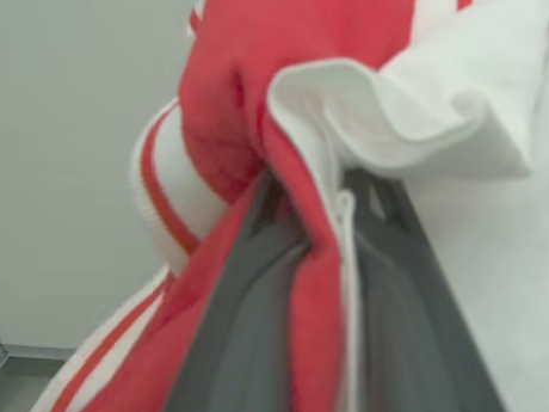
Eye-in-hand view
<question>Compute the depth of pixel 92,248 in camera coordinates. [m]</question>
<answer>about 0.828 m</answer>
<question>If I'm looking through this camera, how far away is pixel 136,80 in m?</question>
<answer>about 0.663 m</answer>
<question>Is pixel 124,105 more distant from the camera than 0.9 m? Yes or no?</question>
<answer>no</answer>
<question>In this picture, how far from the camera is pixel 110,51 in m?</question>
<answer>about 0.653 m</answer>
